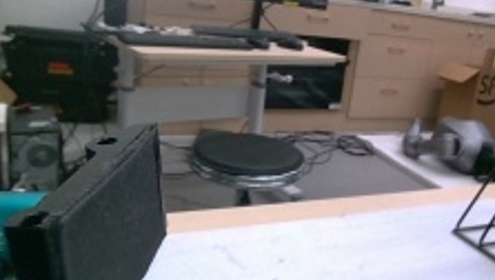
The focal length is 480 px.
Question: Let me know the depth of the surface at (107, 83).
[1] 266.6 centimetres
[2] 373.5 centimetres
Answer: 1

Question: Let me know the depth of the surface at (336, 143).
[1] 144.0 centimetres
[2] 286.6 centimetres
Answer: 2

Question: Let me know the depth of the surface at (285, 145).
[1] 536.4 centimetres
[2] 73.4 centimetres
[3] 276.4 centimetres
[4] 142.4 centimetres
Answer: 4

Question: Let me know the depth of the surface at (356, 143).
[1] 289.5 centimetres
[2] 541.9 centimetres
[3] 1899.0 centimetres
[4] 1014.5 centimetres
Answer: 1

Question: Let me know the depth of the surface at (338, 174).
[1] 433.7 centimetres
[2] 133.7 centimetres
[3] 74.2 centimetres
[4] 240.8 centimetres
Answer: 4

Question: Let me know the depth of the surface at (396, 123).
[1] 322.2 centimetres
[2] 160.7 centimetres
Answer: 1

